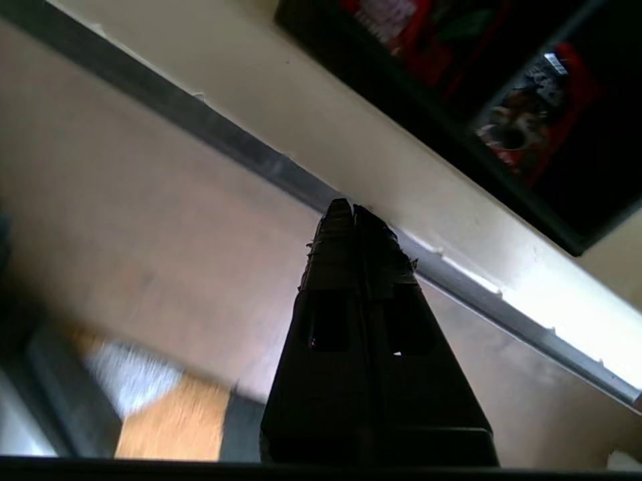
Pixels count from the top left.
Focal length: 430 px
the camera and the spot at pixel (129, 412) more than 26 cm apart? Yes.
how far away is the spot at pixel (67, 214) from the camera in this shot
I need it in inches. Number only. 18.4
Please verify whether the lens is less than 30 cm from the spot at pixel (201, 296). No.
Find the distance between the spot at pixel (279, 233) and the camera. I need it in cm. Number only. 52.4
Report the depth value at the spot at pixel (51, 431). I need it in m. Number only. 0.278
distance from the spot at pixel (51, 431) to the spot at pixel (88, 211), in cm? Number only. 26.2
